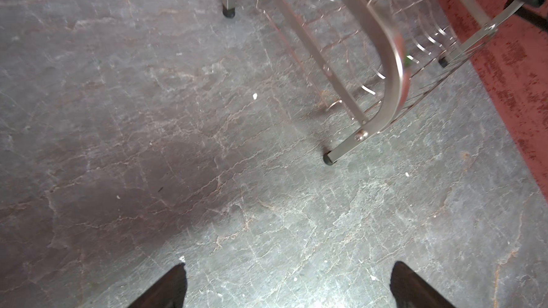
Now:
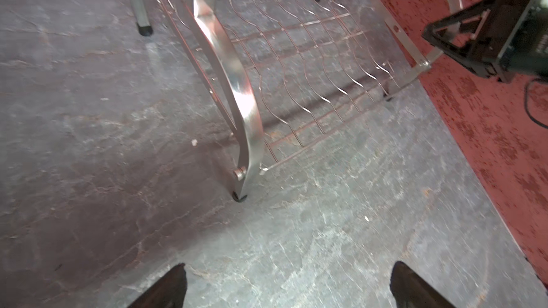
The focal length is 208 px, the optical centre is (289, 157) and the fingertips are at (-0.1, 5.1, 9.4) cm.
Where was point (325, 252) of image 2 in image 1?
[369, 199]
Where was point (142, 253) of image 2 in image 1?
[220, 185]
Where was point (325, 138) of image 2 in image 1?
[370, 99]
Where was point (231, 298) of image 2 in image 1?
[292, 228]
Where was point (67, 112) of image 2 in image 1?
[152, 65]
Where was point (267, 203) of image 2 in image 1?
[318, 153]
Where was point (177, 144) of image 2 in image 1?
[241, 97]
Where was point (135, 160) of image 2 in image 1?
[209, 108]
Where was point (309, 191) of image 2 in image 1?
[355, 145]
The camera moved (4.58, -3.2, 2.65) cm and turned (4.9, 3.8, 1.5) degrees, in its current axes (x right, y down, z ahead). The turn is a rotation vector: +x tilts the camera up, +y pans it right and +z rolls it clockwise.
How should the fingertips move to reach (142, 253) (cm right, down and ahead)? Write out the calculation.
Match in image 1: (220, 185)
Lens distortion: small
Corrected for the turn = (220, 185) rotated by (-4.9, -3.8, -1.5) degrees = (204, 206)
Disparity in x = 204 - 142 = 62 px
Pixels from centre = 204 - 289 = -85 px
Depth = (focal length * move right - pixels from centre * move ahead) / disparity = (208 * 4.58 - (-85) * 2.65) / 62 = (952.64 - (-225.25)) / 62 = 1177.89 / 62 = 19.0 cm
Right of the camera ≈ -13.5 cm
Down from the camera ≈ 8.3 cm
From the fingertips = (right, down, depth) - fingertips = (-13.5, 8.3, 19.0) - (-0.1, 5.1, 9.4) = (-13.4, 3.2, 9.6) cm
Would closing now pinch that exact spot? no
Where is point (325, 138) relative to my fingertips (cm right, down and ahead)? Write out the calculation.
Match in image 1: (370, 99)
Lens distortion: small
Corrected for the turn = (370, 99) rotated by (-4.9, -3.8, -1.5) degrees = (352, 117)
Disparity in x = 352 - 325 = 27 px
Pixels from centre = 352 - 289 = 63 px
Depth = (focal length * move right - pixels from centre * move ahead) / disparity = (208 * 4.58 - 63 * 2.65) / 27 = (952.64 - 166.95) / 27 = 785.69 / 27 = 29.1 cm
Right of the camera ≈ 5.0 cm
Down from the camera ≈ -2.5 cm
From the fingertips = (right, down, depth) - fingertips = (5.0, -2.5, 29.1) - (-0.1, 5.1, 9.4) = (5.1, -7.6, 19.7) cm
Would closing now pinch that exact spot? no
